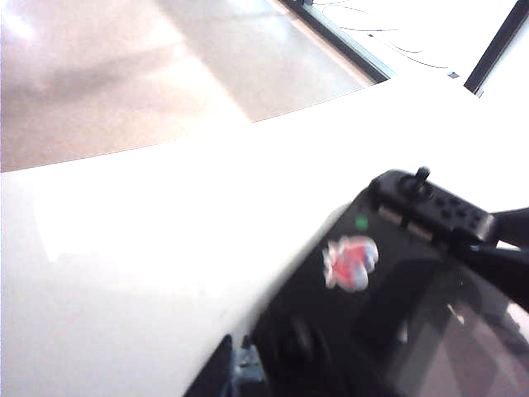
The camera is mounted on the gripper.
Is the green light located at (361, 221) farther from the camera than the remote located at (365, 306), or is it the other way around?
the green light
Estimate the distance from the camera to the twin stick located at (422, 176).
323 millimeters
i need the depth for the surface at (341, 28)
2001 millimeters
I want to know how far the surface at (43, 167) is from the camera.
307 millimeters
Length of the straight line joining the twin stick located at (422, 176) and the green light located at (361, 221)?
73 millimeters
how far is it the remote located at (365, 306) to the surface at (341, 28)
2027 millimeters
